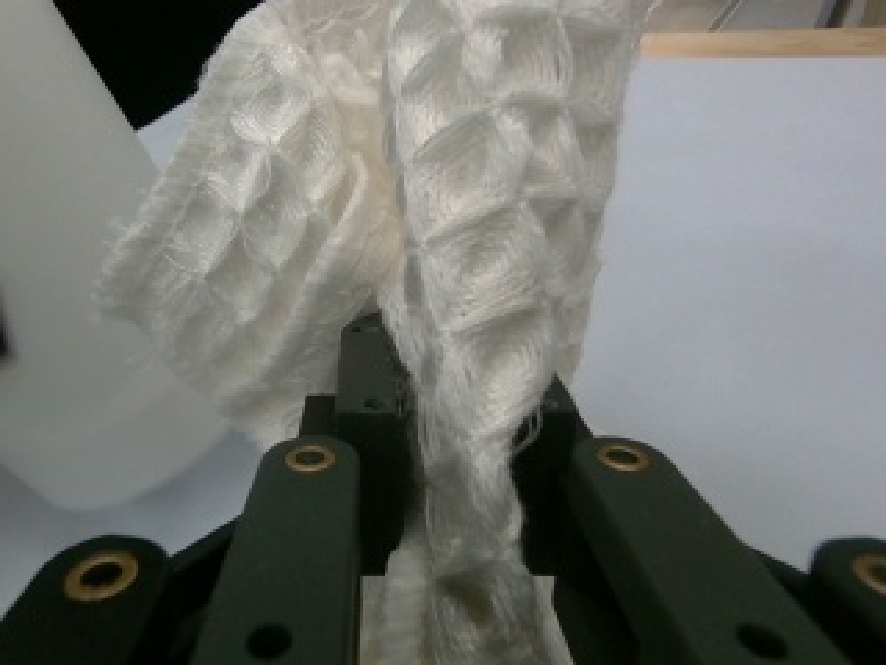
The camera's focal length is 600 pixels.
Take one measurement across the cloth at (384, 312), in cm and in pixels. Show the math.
Physical size ~ 8.3 cm
Endpoints: (105, 273), (580, 340)
Apparent size = sqrt((580 - 105)**2 + (340 - 273)**2) = 480 px
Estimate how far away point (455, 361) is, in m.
0.08
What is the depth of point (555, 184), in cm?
7.6
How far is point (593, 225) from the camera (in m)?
0.08
